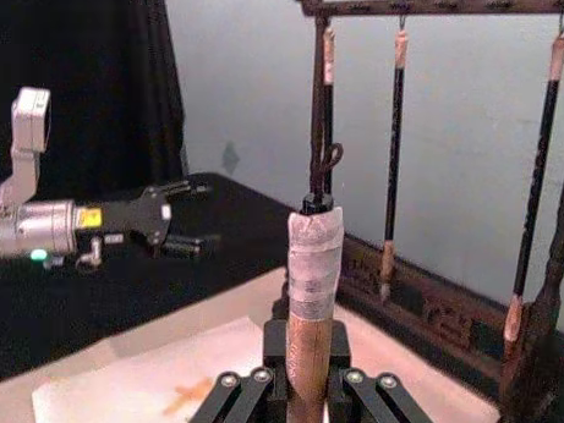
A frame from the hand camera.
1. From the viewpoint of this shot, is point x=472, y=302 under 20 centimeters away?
no
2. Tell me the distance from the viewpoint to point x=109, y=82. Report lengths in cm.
Point x=109, y=82 sits about 106.4 centimeters away.
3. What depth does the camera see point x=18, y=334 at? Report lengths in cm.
Depth: 57.2 centimeters.
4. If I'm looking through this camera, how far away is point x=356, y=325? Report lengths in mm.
550 millimeters or so.
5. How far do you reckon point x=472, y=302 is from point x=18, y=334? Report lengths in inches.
About 19.7 inches apart.
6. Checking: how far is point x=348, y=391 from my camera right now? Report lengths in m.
Maybe 0.136 meters.
